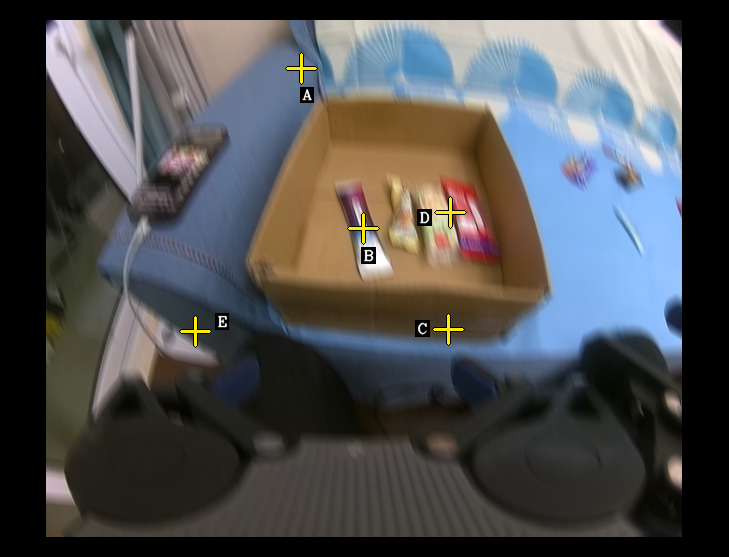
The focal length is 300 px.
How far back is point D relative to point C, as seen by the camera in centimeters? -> 6.6 centimeters behind.
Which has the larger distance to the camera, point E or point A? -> Point A, it's more distant.
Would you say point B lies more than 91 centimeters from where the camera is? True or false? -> false
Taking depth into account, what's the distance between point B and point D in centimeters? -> approx 12.0 centimeters
